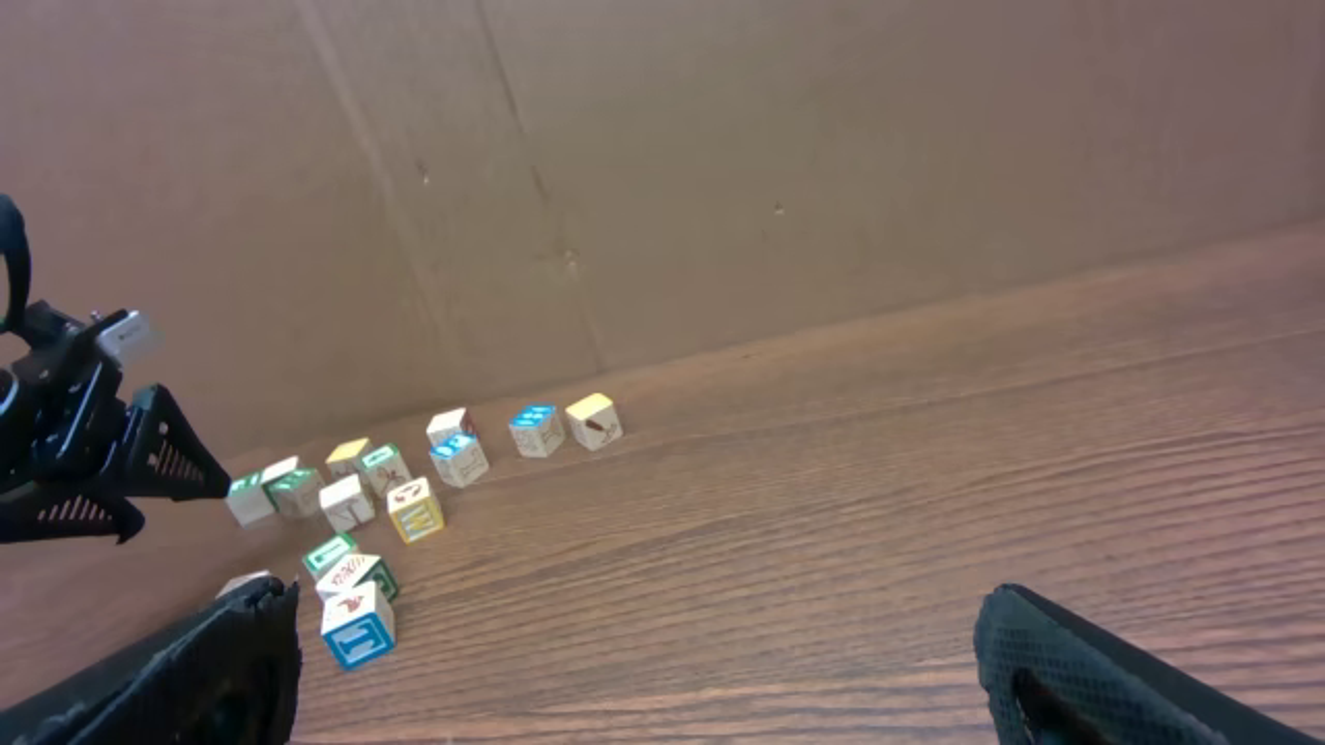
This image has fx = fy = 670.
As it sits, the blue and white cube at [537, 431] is 1.3 inches tall.
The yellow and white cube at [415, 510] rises 1.2 inches from the tabletop.
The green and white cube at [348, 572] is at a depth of 16.3 inches.
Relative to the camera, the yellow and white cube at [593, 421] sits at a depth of 20.4 inches.
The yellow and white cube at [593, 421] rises 1.3 inches from the tabletop.
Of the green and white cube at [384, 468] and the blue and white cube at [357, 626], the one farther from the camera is the green and white cube.
